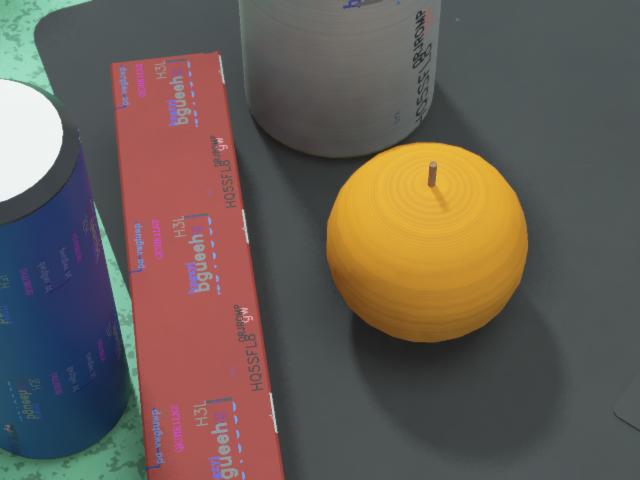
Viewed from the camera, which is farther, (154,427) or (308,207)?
(308,207)

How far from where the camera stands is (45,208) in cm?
38.5

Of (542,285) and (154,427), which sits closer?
(154,427)

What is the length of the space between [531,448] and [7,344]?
0.176m

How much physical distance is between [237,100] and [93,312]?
164 millimetres

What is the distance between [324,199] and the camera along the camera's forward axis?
547mm

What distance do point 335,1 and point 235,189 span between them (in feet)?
0.234

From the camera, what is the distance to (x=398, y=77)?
1.729ft

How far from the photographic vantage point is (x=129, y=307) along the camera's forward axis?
52.1 cm

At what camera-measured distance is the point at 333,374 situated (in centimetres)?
50.2

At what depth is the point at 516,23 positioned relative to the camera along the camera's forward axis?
60.1 centimetres

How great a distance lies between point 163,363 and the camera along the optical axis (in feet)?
1.490

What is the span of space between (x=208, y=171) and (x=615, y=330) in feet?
0.499

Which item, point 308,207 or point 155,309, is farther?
point 308,207

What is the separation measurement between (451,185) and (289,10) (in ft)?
0.277

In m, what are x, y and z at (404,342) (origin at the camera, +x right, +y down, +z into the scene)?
(0.029, 0.036, 0.509)

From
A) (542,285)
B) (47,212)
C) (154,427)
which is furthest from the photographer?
(542,285)

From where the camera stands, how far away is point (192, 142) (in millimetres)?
508

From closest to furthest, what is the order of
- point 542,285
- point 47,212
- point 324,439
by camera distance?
point 47,212
point 324,439
point 542,285

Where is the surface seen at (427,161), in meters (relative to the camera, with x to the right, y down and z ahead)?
(0.035, -0.026, 0.478)

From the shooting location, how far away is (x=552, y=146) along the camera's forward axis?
562 mm

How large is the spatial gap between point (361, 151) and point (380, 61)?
0.047m

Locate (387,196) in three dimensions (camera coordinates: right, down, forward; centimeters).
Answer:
(2.2, -1.4, 47.1)
